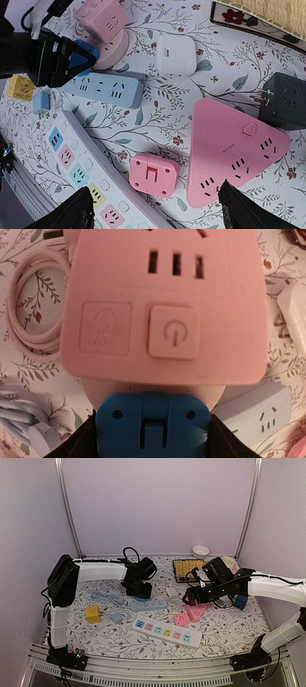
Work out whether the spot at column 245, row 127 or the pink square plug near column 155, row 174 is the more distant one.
From the camera's viewpoint, the farther of the spot at column 245, row 127 and the pink square plug near column 155, row 174 is the pink square plug near column 155, row 174.
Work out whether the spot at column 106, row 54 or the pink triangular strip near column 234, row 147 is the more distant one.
From the camera's viewpoint, the farther of the spot at column 106, row 54 and the pink triangular strip near column 234, row 147 is the spot at column 106, row 54.
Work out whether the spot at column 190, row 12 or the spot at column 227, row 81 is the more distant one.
From the camera's viewpoint, the farther of the spot at column 190, row 12 and the spot at column 227, row 81 is the spot at column 190, row 12.
